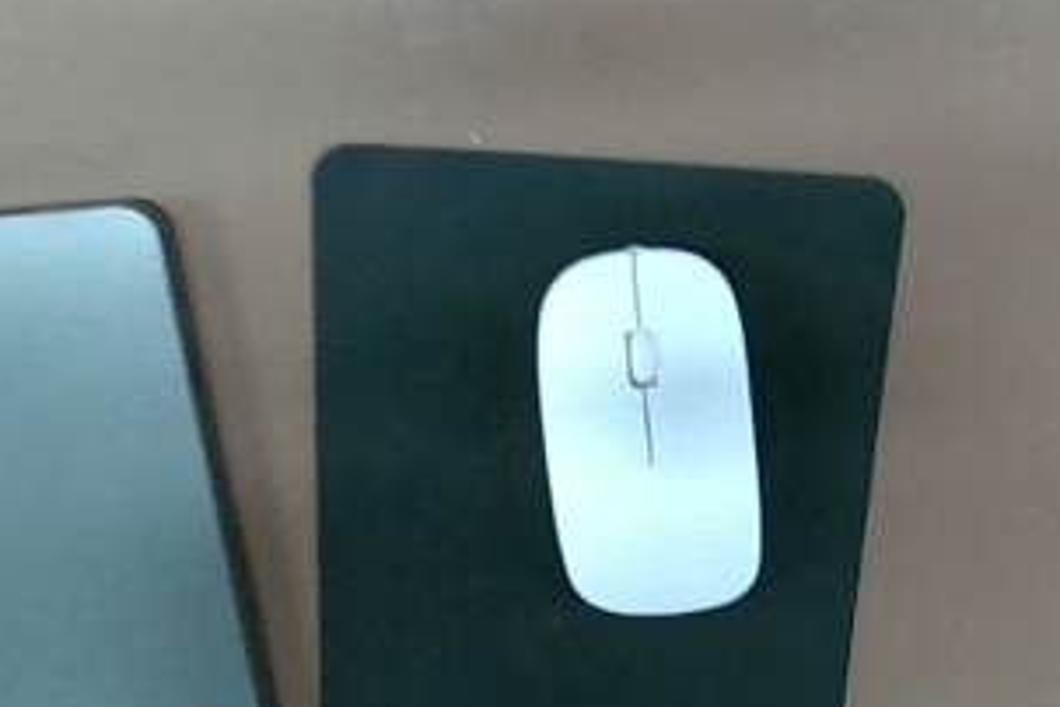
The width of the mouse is 58 millimeters.
